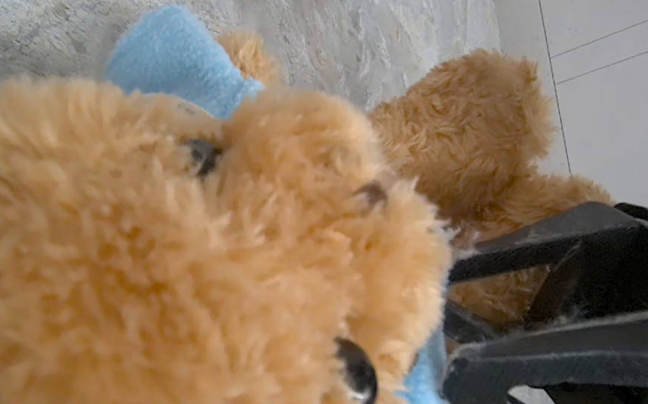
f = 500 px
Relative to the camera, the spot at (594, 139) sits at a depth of 751 mm.
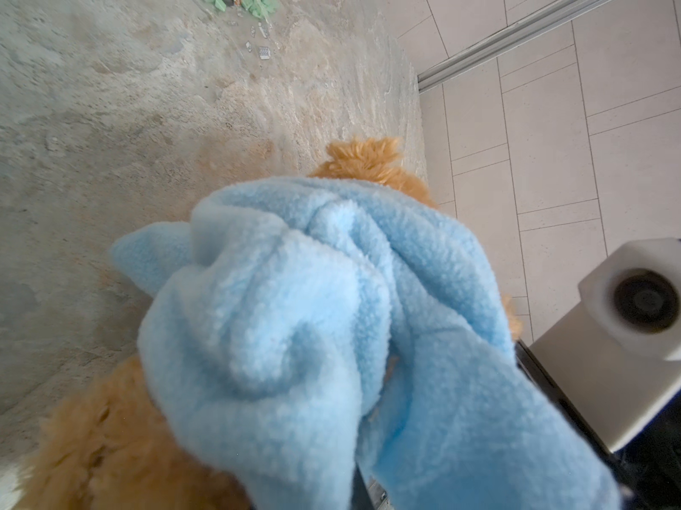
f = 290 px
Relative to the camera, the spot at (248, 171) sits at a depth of 243 mm.
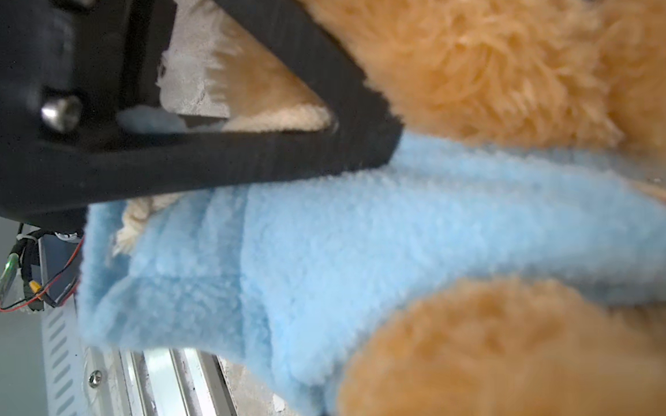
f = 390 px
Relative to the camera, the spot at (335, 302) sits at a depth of 73 mm.
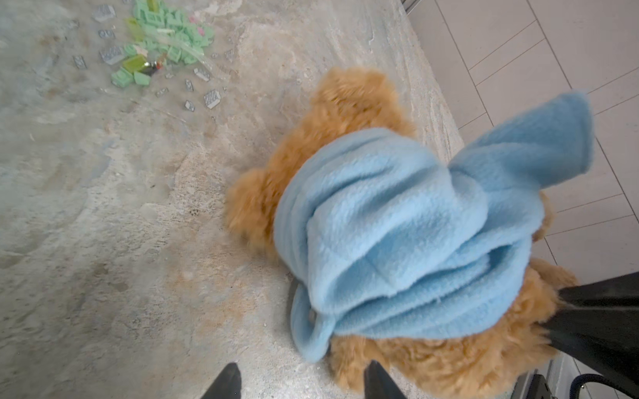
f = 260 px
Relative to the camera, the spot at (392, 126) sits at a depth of 188 mm.
